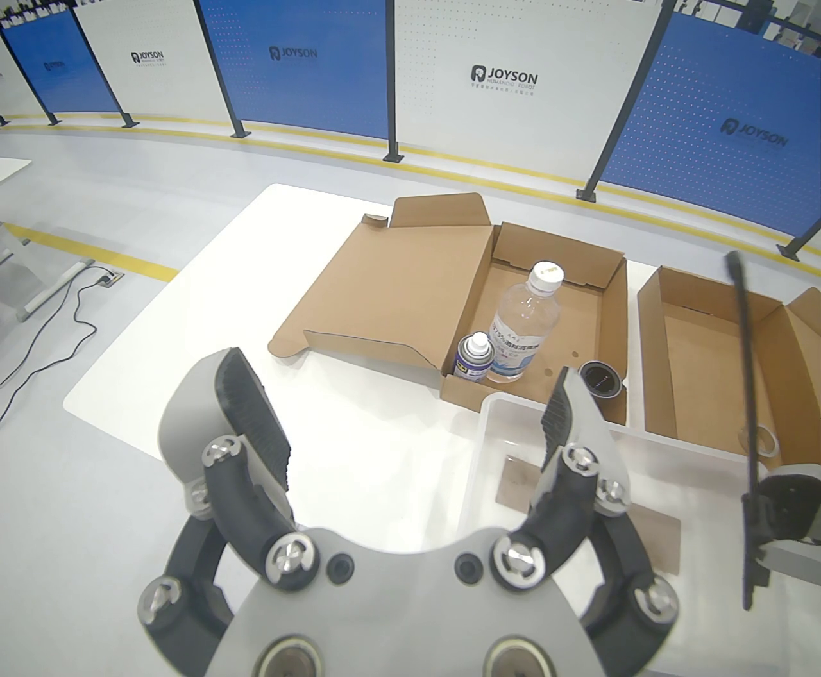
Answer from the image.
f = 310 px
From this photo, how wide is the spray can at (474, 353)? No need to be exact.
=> 4 centimeters
